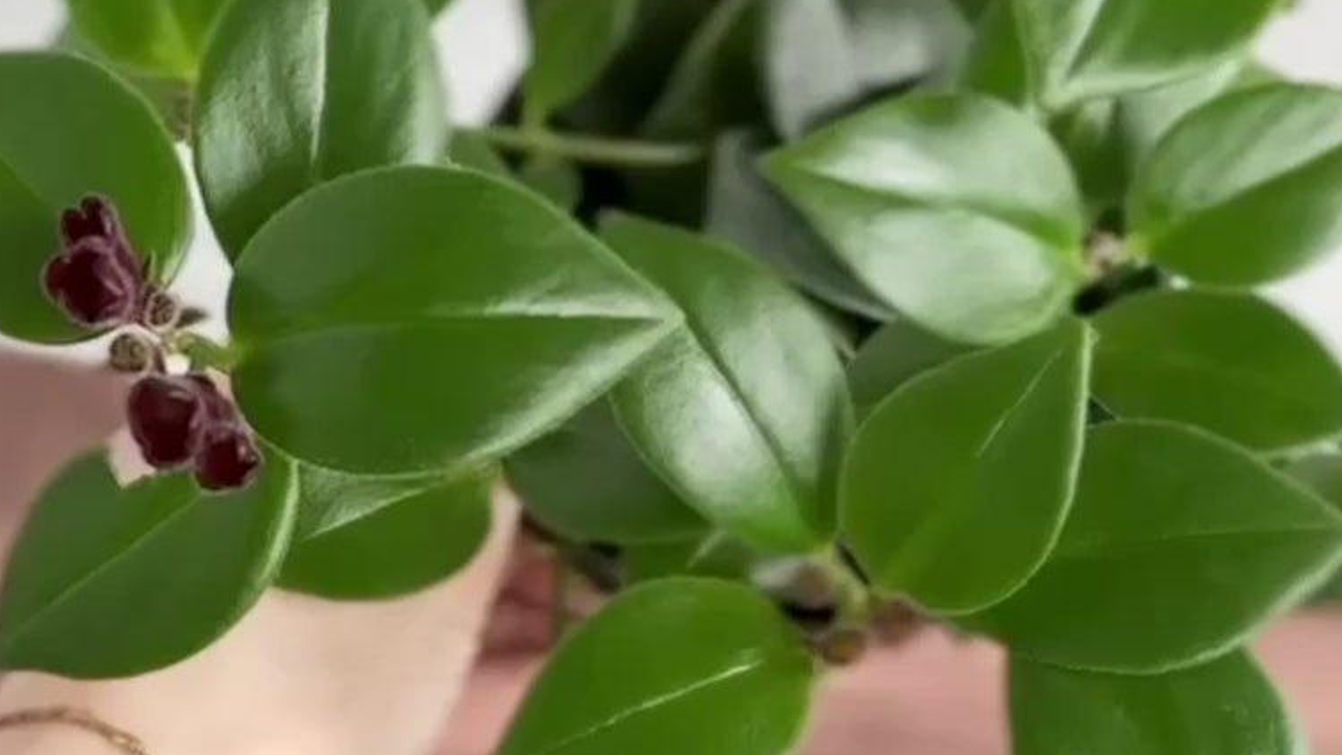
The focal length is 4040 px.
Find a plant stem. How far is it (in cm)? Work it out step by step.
Position in the image: (591, 148)
Endpoints: (483, 136), (702, 159)
Span in pixels = sqrt((702 - 483)^2 + (159 - 136)^2) = 220 px
True span: about 3.7 cm
Distance = focal length * true span / span in pixels = 4040 * 3.7 / 220 = 67.9 cm
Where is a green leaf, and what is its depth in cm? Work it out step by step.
Position in the image: (428, 323)
Endpoints: (232, 337), (664, 307)
Span in pixels = sqrt((664 - 232)^2 + (337 - 307)^2) = 433 px
True span: about 5.6 cm
Distance = focal length * true span / span in pixels = 4040 * 5.6 / 433 = 52.2 cm
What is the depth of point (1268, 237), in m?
0.63
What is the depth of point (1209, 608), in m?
0.56
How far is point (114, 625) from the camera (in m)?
0.56
